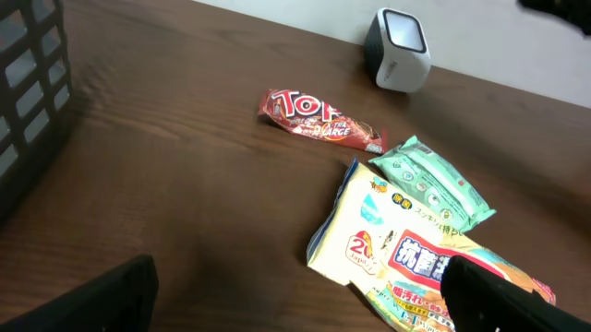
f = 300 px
- Depth estimate for the pale green packet, please. Use metres. Number only.
= 0.324
- How far would the fingers have to move in a straight line to touch the red wrapper (metres)? Number only.
= 0.254
